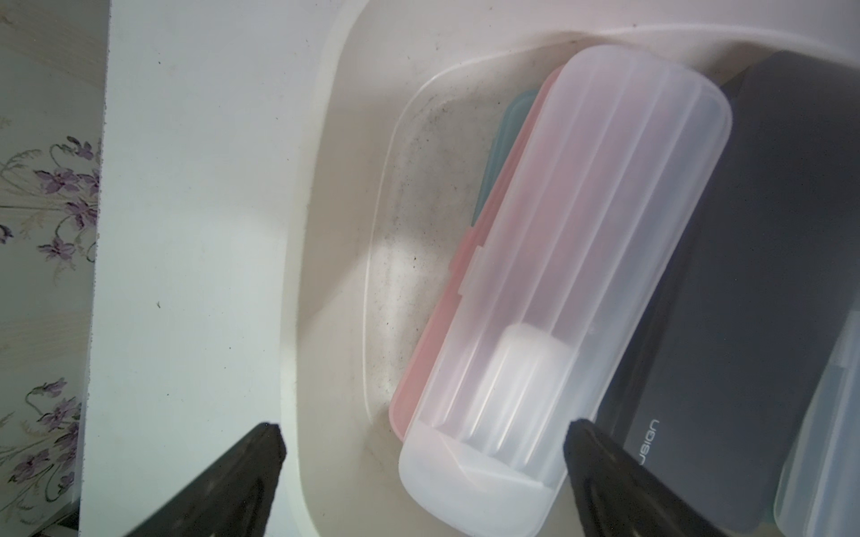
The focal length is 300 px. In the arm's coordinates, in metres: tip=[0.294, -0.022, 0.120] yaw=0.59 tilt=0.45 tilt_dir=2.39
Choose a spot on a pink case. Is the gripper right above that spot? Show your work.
Pink case: pixel (419, 383)
Going straight down, the gripper lands at: (438, 373)
Error right in the picture: about -0.010 m
Error up in the picture: about -0.008 m
Picture right, in the arm's axes = (cos(yaw), sin(yaw)) = (cos(0.59), sin(0.59)) = (0.831, 0.556)
Picture up, in the arm's axes = (-sin(yaw), cos(yaw)) = (-0.556, 0.831)
Move = error right * picture right + error up * picture up = -0.010 * (0.831, 0.556) + (-0.008) * (-0.556, 0.831) = (-0.004, -0.012) m
Goal = tip + move = (0.294, -0.022) + (-0.004, -0.012) = (0.290, -0.034) m
Length of the move = sqrt((-0.004)^2 + (-0.012)^2) = 0.013 m
Lined up (within 0.02 m)? 0.013 < 0.02, so yes
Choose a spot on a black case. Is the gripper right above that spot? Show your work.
Black case: pixel (744, 279)
Going straight down, the gripper lands at: (438, 373)
Error right in the picture: about 0.138 m
Error up in the picture: about 0.042 m
Picture right, in the arm's axes = (cos(yaw), sin(yaw)) = (cos(0.59), sin(0.59)) = (0.831, 0.556)
Picture up, in the arm's axes = (-sin(yaw), cos(yaw)) = (-0.556, 0.831)
Move = error right * picture right + error up * picture up = 0.138 * (0.831, 0.556) + 0.042 * (-0.556, 0.831) = (0.091, 0.112) m
Goal = tip + move = (0.294, -0.022) + (0.091, 0.112) = (0.385, 0.090) m
Length of the move = sqrt(0.091^2 + 0.112^2) = 0.144 m
Lined up (within 0.02 m)? 0.144 >= 0.02, so no
